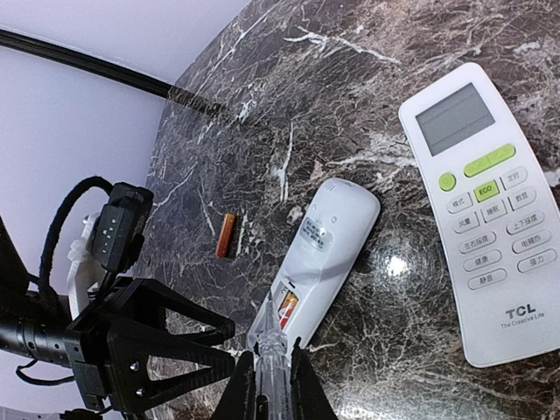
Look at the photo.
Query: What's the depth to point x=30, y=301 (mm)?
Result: Approximately 160 mm.
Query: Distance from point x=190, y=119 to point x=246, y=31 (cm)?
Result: Straight line: 17.2 cm.
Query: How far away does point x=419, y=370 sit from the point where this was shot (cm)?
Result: The camera is 12.3 cm from point x=419, y=370.
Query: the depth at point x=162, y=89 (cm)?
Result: Depth: 70.6 cm.
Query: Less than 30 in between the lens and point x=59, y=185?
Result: Yep
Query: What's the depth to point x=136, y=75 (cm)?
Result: I'd estimate 66.2 cm.
